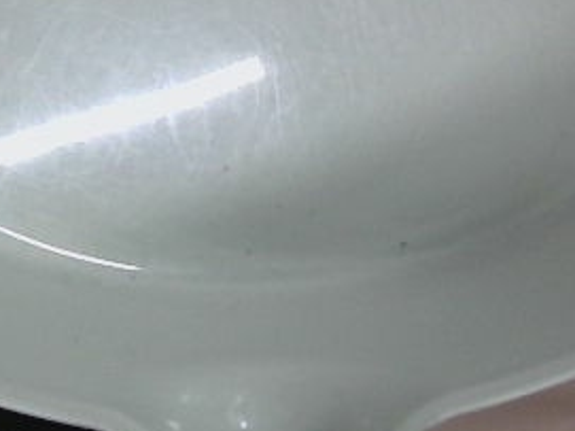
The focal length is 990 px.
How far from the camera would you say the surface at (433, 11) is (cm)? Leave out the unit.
20.9
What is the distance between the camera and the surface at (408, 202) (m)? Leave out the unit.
0.205
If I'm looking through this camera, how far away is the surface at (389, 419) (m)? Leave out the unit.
0.146
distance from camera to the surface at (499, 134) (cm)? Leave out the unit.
20.6
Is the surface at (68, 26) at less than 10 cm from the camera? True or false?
False.
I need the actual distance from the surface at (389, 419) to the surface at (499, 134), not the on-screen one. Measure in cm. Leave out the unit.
8.0
